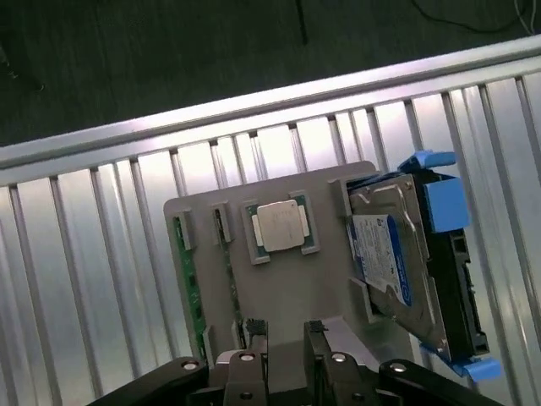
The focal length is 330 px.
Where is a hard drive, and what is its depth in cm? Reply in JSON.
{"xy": [407, 223], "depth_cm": 18.9}
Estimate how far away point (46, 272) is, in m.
0.32
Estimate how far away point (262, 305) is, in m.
0.32
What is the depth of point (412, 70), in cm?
33.5
